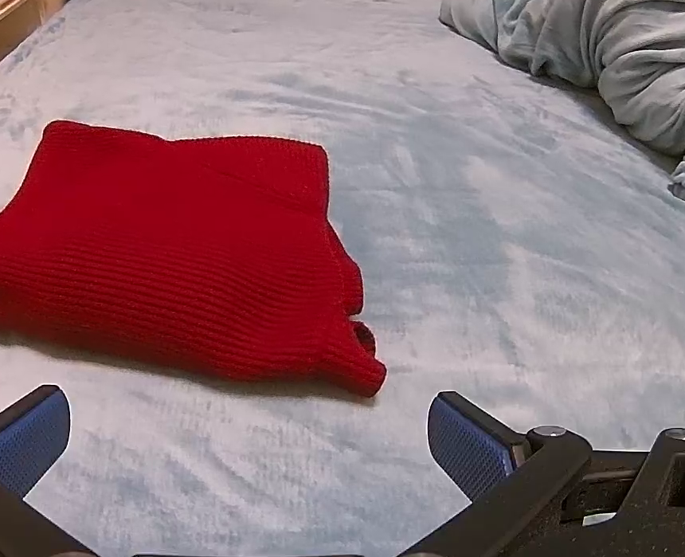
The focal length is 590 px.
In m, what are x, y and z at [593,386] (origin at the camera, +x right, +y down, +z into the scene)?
(0.204, 0.087, 0.445)

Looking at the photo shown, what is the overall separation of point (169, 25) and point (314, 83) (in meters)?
0.397

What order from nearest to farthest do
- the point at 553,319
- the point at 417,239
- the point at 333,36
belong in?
the point at 553,319, the point at 417,239, the point at 333,36

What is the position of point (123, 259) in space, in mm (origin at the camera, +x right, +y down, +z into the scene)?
(-154, -13, 400)

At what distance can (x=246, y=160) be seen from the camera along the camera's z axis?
555mm

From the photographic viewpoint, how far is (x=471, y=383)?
0.439 metres

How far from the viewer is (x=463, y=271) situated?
0.537 meters

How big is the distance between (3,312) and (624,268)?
0.567 metres

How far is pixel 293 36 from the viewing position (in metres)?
0.993

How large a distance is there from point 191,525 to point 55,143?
0.372 meters

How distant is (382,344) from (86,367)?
0.227 metres

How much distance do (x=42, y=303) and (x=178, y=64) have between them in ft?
1.977

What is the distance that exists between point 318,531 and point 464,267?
11.40 inches

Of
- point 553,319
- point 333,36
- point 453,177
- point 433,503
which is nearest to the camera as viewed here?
point 433,503

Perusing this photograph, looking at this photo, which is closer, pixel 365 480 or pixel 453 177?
pixel 365 480

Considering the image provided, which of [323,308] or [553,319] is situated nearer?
[323,308]

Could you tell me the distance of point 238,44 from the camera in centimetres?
94.6

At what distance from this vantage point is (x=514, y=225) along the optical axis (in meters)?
0.599

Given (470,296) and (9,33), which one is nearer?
(470,296)

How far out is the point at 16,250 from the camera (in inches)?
15.34

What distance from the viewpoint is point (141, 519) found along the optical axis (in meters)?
0.326

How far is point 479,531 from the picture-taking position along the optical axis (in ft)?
0.226

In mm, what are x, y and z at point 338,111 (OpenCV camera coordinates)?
(-2, -216, 755)
